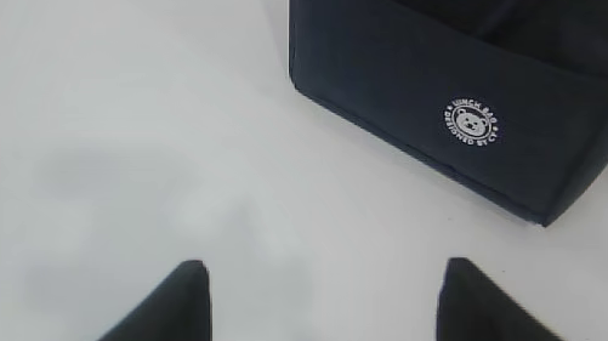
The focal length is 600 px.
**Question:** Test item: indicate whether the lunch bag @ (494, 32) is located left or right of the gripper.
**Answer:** right

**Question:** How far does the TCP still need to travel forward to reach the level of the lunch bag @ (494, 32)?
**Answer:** ~0.204 metres

